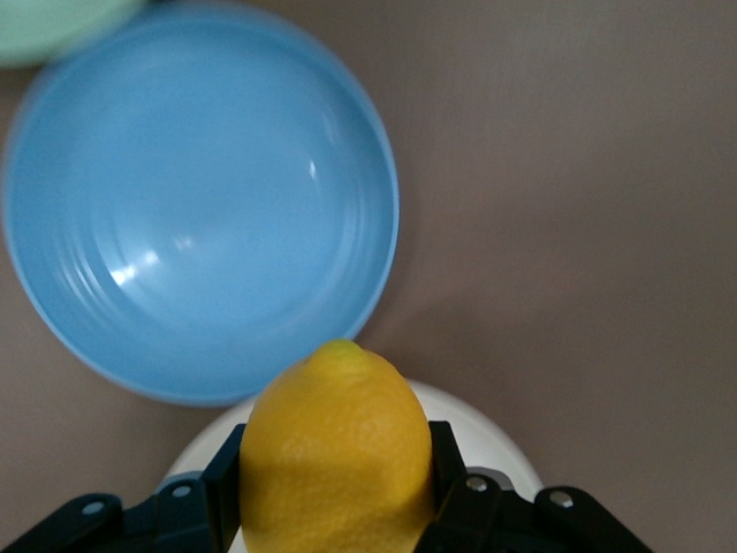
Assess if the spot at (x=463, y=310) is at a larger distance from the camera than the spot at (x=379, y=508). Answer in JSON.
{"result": true}

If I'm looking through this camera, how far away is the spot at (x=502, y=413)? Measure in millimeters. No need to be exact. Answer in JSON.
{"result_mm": 257}

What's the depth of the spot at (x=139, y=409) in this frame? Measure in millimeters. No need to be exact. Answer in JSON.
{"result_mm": 247}

